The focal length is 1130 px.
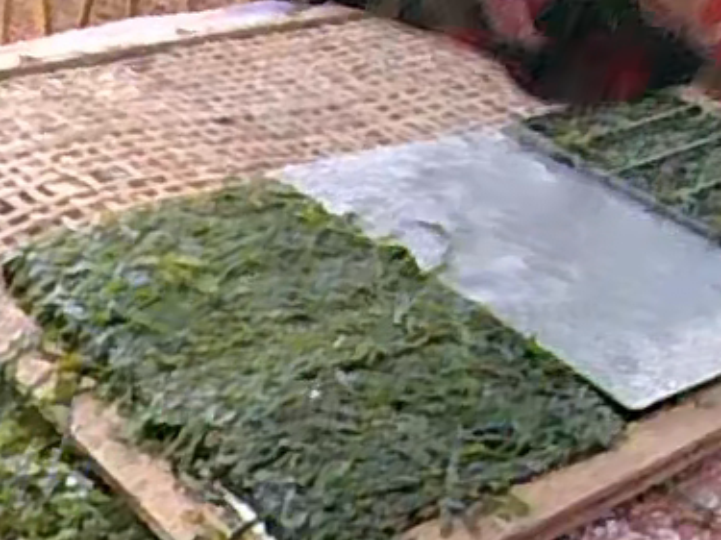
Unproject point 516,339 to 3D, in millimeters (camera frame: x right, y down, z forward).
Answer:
(102, 45, 739)

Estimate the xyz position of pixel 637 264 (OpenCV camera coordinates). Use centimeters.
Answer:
(21.9, -0.5, 89.7)

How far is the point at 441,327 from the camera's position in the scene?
2.425 ft

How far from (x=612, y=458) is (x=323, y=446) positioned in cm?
17.5

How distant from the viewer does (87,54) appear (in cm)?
122.1

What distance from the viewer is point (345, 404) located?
649mm

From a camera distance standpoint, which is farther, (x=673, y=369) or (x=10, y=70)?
(x=10, y=70)

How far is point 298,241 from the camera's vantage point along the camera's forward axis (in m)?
0.815

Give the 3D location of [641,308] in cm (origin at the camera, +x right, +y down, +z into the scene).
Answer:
(20.5, 2.8, 82.8)

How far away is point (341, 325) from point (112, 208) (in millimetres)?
238

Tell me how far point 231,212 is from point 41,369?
0.745 ft

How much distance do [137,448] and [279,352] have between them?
0.117 metres

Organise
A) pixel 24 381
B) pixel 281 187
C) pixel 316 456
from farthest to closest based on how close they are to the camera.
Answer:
pixel 281 187 > pixel 24 381 > pixel 316 456

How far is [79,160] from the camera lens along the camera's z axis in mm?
950

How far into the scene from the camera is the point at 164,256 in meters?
0.781

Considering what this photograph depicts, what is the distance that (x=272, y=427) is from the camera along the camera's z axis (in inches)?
24.36

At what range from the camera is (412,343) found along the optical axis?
28.32 inches

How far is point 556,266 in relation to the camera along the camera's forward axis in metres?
0.865

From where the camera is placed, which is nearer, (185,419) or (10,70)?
(185,419)

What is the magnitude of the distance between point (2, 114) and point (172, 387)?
50.4cm

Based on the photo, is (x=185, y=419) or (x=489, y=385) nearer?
(x=185, y=419)

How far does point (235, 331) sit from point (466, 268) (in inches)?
8.11

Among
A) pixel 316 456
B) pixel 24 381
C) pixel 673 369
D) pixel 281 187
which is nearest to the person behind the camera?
pixel 316 456
